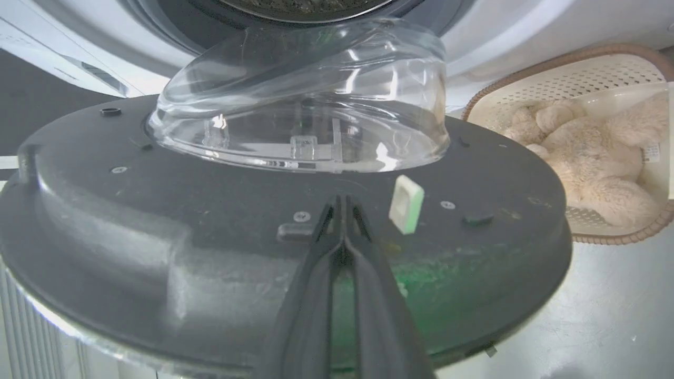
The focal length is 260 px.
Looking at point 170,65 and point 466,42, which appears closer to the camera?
point 466,42

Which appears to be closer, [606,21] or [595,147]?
[606,21]

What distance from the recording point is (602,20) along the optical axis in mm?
233

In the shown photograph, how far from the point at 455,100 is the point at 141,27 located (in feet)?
1.64

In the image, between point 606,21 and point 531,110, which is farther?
point 531,110

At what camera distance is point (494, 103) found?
17.85 inches

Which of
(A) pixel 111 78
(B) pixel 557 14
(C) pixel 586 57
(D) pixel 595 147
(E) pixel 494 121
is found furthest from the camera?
(E) pixel 494 121

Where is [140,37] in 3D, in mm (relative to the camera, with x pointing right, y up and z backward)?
(-223, 170, -286)

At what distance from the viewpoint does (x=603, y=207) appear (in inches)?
13.14

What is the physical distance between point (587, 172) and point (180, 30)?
0.56 meters

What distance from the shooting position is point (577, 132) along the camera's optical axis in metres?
0.36

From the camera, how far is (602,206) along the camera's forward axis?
0.34 metres

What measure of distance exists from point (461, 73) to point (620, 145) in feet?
0.77

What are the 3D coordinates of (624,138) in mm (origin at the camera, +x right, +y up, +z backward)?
(391, 65, -330)

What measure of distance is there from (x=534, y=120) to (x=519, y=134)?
4.1 centimetres

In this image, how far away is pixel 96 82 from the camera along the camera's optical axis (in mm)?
402

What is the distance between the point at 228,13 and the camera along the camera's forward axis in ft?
1.20

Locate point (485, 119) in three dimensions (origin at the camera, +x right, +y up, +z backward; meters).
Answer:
(0.284, 0.128, -0.488)

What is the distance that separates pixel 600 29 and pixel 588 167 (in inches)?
7.08

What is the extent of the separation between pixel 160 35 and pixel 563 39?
450 mm

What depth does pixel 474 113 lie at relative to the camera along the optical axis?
474 mm

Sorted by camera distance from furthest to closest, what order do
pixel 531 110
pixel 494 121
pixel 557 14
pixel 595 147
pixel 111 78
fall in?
pixel 494 121
pixel 531 110
pixel 111 78
pixel 595 147
pixel 557 14

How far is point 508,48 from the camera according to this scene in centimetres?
29.7
